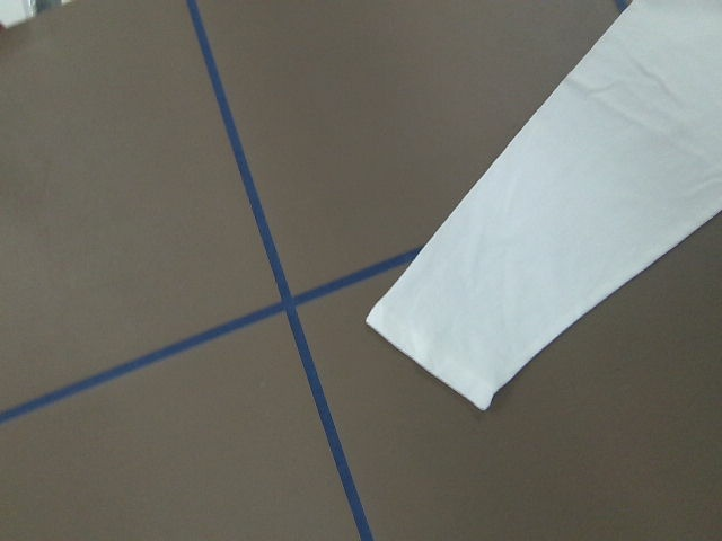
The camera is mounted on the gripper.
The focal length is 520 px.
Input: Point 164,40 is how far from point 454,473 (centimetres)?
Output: about 52.1 centimetres
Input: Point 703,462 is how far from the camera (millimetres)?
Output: about 428 millimetres
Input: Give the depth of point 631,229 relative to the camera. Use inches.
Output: about 18.5 inches
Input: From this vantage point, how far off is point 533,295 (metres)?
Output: about 0.468 metres
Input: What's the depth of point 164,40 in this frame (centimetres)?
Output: about 55.7 centimetres
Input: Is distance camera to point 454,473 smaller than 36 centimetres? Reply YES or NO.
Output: NO
